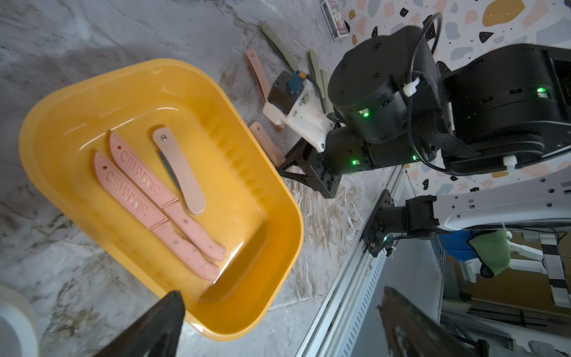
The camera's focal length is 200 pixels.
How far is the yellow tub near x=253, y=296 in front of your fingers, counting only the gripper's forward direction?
~87 mm
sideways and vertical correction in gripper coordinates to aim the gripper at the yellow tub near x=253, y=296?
Left 32 mm and down 119 mm
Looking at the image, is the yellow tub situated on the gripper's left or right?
Left
